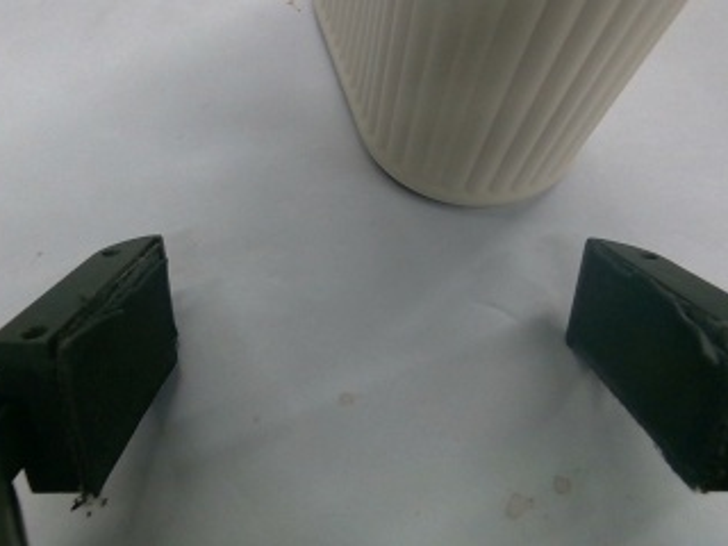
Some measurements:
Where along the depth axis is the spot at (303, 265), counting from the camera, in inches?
about 4.3 inches

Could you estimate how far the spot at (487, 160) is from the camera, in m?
about 0.103 meters

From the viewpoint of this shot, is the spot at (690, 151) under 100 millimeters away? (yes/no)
no

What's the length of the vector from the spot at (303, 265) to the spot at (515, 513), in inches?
about 2.5 inches

